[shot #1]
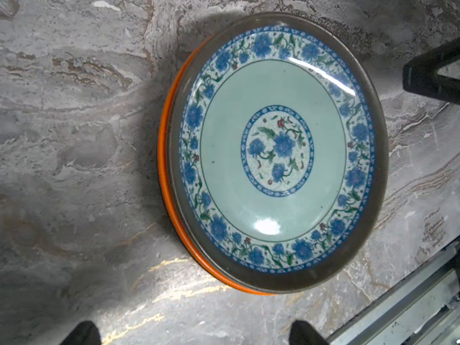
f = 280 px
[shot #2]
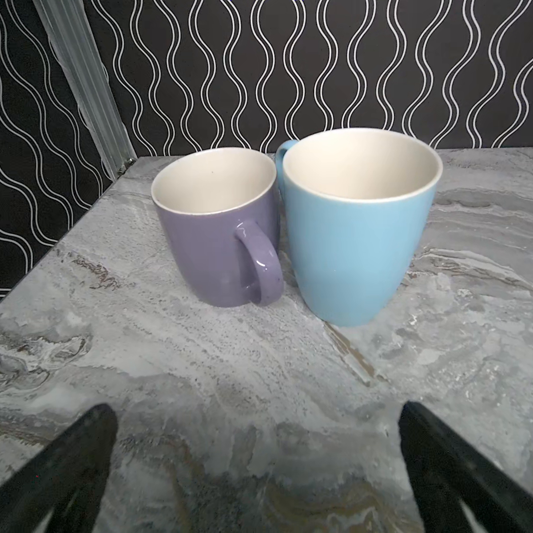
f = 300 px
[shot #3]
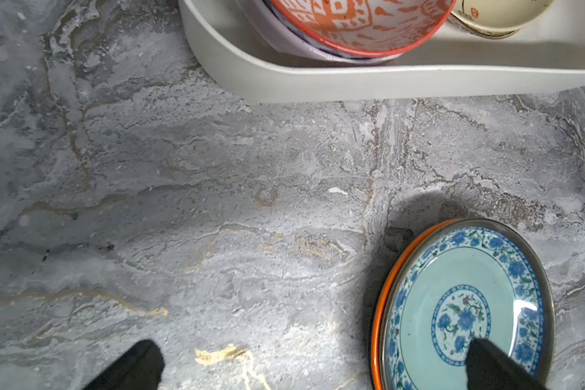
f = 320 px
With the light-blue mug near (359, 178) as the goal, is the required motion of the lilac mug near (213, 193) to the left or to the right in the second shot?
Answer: Right.
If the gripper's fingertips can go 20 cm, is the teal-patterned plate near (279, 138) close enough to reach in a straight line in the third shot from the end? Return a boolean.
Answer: True
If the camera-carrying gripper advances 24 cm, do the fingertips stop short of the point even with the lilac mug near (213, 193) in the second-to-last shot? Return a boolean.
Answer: False
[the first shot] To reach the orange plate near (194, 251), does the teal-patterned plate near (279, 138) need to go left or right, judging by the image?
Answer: Left.
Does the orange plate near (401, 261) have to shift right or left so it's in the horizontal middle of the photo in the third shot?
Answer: Left.
